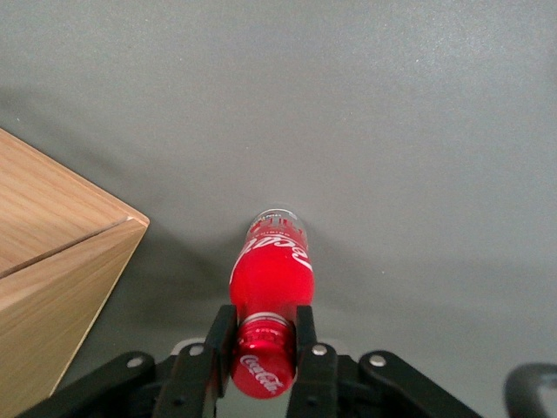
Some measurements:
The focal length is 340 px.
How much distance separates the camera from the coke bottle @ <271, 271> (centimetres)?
19.0 centimetres.
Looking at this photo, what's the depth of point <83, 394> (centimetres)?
9.1 centimetres.
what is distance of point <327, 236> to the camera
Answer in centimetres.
31.0 centimetres.
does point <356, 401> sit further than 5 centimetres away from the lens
Yep.
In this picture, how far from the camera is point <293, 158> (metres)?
0.294 metres.
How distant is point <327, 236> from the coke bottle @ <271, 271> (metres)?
0.129 metres.
